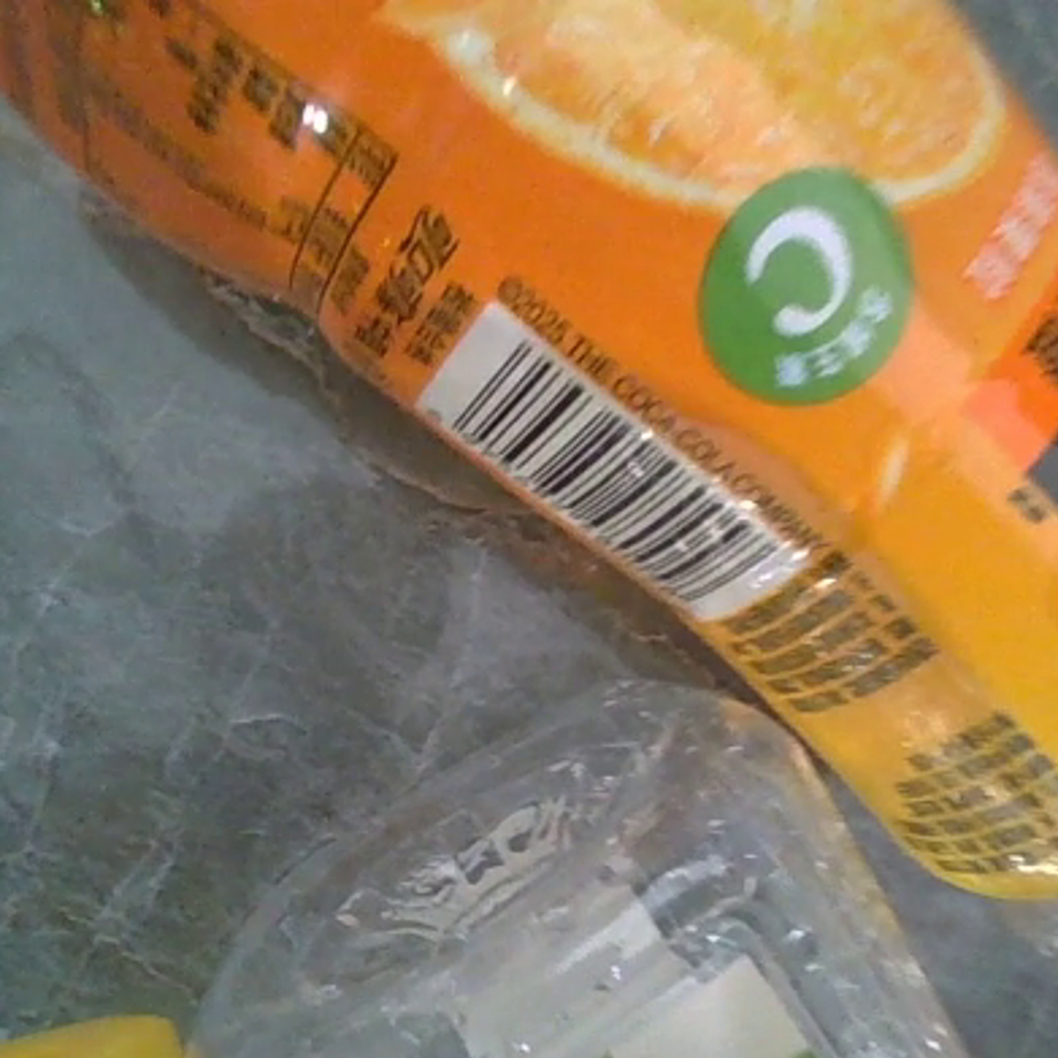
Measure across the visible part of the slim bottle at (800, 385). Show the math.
Real size ≈ 5.0 cm
Edges: (641, 581), (1023, 114)
Size in the image = sqrt((1023 - 641)^2 + (581 - 114)^2) = 603 px
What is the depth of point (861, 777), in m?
0.11
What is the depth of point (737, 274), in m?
0.08
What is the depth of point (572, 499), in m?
0.10
